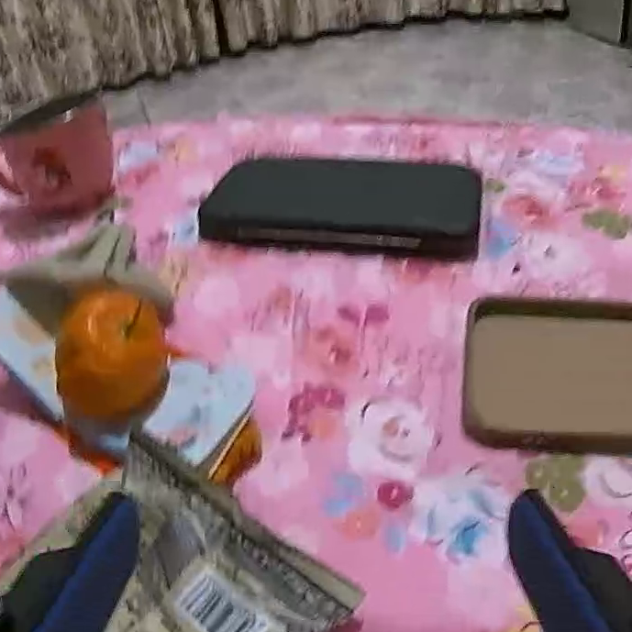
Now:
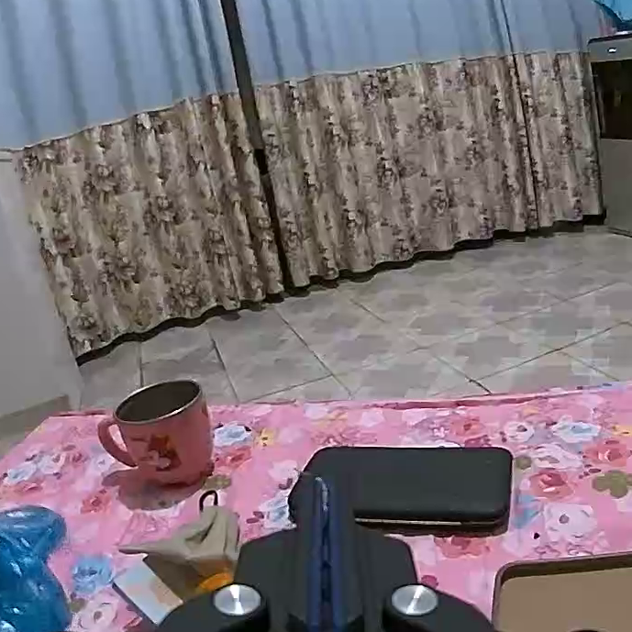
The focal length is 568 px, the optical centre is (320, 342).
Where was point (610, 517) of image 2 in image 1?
[607, 259]
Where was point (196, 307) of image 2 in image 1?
[126, 72]
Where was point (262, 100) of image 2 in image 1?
out of view
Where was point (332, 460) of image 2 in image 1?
[252, 169]
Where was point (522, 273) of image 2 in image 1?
[474, 53]
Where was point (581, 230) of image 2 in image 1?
[540, 22]
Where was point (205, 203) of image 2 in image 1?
out of view
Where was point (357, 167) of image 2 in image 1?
out of view
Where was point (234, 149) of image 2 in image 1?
out of view
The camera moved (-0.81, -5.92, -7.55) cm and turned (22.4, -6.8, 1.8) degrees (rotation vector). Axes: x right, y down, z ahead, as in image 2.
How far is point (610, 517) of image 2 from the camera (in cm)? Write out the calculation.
Match in image 1: (607, 259)
Lens distortion: too large to triangulate
Depth by eye ≈ 31.1 cm
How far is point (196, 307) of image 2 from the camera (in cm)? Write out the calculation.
Match in image 1: (126, 72)
Lens distortion: too large to triangulate
Depth by eye ≈ 244.5 cm
